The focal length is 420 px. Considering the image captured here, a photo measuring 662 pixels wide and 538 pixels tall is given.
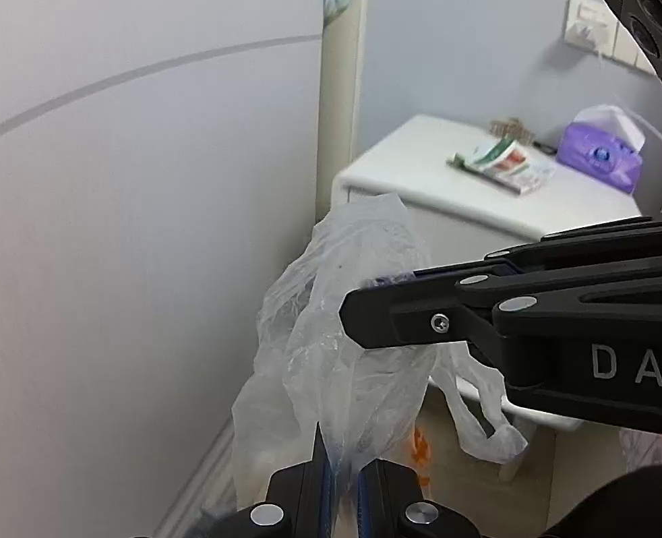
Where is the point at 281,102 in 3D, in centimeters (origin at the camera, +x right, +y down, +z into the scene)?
(-7.4, -25.1, 58.8)

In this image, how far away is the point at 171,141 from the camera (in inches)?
15.49

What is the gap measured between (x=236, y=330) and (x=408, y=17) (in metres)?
0.602

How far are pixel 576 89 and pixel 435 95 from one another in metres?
0.249

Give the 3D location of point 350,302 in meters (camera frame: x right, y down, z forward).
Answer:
(0.005, 0.009, 0.111)

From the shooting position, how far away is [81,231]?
312 mm

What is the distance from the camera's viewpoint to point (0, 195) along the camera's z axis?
22.4 cm

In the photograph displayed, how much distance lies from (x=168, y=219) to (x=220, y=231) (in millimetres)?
110

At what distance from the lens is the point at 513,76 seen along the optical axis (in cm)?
60.4

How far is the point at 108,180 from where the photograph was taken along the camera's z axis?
12.85 inches

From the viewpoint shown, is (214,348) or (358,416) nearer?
(358,416)

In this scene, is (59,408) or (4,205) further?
(59,408)

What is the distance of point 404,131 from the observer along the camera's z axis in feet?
2.104

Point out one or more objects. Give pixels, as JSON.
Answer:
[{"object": "clear trash bag", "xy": [319, 341]}]

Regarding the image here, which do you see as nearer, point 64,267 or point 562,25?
point 64,267

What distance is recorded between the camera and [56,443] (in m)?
0.313

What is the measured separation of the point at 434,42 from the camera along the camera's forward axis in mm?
626

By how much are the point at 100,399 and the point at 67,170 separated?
0.234 metres
